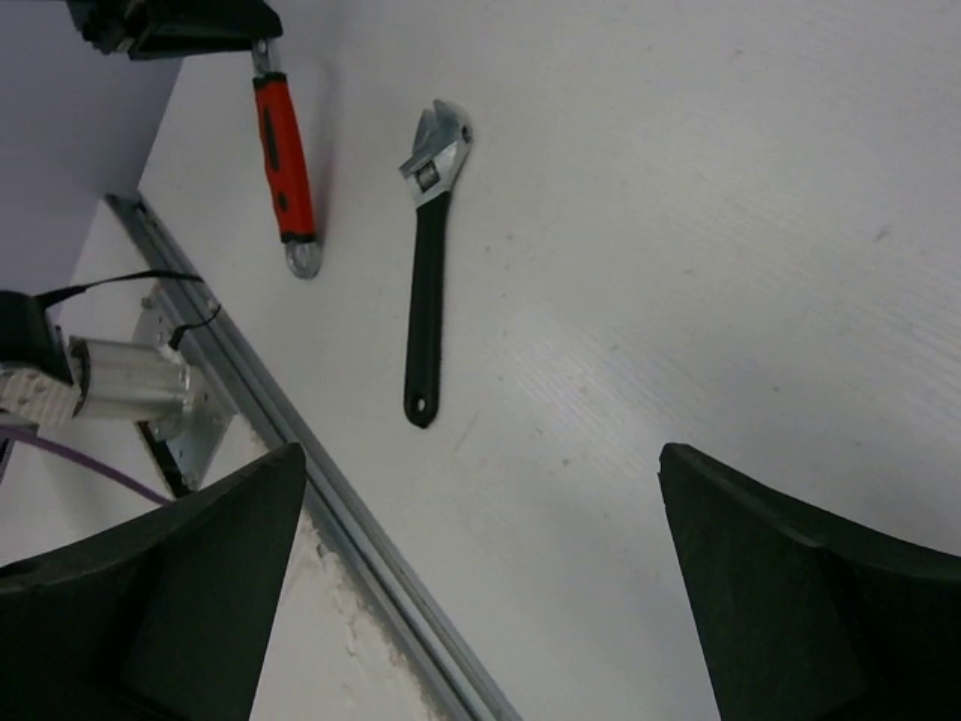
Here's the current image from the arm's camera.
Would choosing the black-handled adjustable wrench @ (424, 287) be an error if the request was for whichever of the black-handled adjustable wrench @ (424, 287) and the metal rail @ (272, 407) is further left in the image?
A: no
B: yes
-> B: yes
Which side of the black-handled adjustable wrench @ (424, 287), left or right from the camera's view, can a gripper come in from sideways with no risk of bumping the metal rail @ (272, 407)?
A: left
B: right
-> B: right
